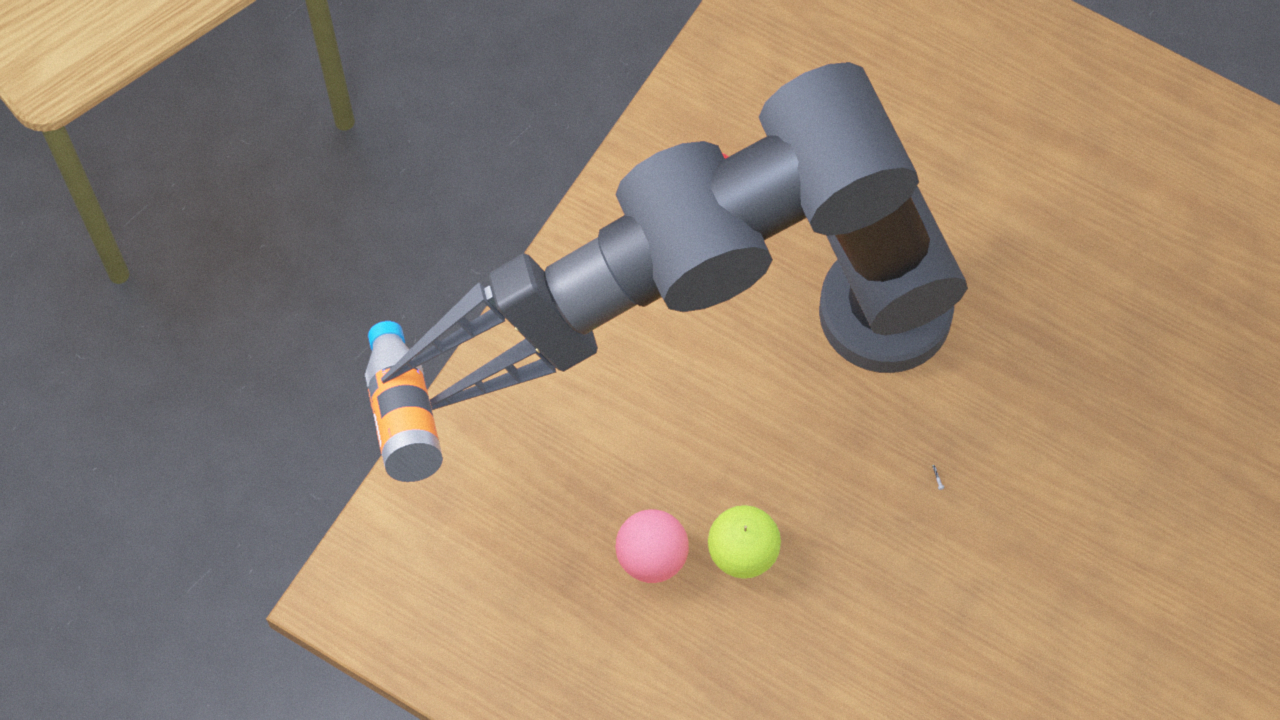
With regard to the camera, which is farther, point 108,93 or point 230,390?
point 230,390

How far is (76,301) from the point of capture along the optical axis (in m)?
3.481

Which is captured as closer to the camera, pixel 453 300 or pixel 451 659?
pixel 451 659

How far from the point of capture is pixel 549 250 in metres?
2.489

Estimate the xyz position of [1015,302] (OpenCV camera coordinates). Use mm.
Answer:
(361, -55, 2462)

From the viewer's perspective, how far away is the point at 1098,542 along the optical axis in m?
2.364

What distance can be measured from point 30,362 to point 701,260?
64.73 inches

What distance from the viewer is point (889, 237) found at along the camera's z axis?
7.226 ft

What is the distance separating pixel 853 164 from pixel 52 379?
170.5 centimetres

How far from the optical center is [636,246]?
209.0 centimetres

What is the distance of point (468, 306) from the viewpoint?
6.945 ft

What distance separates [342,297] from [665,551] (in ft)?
4.203

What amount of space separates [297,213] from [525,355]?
1427mm

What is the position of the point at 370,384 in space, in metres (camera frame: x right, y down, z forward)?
(-0.230, 0.021, 2.180)

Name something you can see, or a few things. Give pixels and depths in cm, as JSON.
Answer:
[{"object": "bottle", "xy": [401, 409], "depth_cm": 214.1}]

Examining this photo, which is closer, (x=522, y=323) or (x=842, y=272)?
(x=522, y=323)

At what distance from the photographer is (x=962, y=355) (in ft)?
8.007

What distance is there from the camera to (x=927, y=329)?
2413 millimetres
